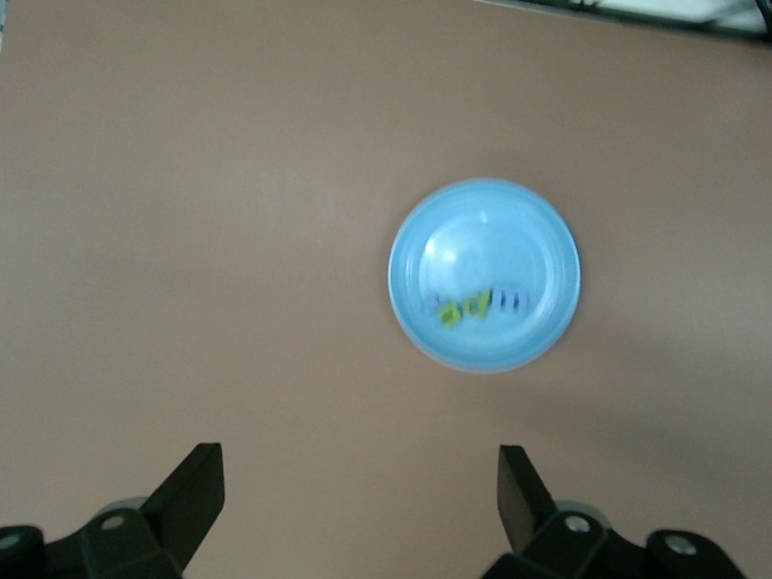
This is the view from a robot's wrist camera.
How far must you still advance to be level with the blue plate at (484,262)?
Something like 36 cm.

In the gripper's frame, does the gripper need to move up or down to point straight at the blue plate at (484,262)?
You'd move up.

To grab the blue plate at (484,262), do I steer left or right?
Should be right.

